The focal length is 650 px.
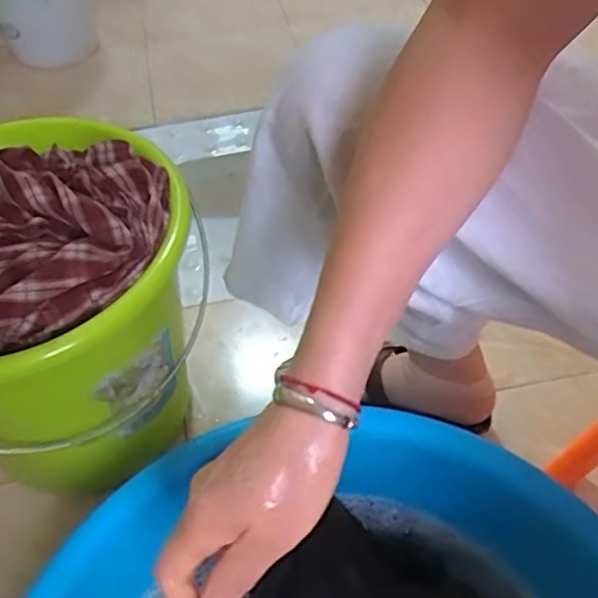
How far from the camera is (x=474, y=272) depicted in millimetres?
450

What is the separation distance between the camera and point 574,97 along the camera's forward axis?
0.385m

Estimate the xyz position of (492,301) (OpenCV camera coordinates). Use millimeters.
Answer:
(134, 1, 458)

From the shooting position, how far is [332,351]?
0.322 meters

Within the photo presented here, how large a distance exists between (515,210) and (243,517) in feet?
0.769

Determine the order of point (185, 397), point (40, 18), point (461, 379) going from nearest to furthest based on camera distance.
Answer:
point (461, 379) < point (185, 397) < point (40, 18)

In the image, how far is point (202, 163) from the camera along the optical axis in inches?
42.93

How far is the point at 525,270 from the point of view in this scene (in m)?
0.395

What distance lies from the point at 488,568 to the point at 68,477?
420mm

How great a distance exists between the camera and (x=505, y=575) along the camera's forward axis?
58.9 cm

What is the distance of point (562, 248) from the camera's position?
0.390 m

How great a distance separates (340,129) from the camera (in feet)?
1.267

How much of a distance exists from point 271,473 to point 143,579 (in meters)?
0.329

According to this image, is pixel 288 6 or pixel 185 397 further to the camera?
pixel 288 6

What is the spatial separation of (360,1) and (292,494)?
1.327 m

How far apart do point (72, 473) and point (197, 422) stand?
0.500ft

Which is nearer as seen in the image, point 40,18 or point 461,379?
point 461,379

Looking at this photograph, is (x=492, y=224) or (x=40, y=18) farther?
(x=40, y=18)

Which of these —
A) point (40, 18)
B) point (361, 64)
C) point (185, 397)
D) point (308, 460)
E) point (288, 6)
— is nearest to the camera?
point (308, 460)

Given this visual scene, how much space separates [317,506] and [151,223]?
300 millimetres

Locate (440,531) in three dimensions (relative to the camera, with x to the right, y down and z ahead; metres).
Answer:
(0.127, 0.209, 0.606)

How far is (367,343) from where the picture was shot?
1.081ft

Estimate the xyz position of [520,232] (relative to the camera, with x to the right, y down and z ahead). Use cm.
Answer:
(13.2, -4.1, 39.4)
